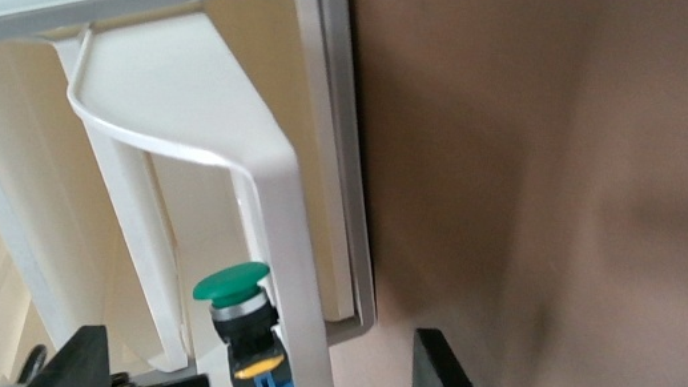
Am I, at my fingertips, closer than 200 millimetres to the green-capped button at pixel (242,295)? yes
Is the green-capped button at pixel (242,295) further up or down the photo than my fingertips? up
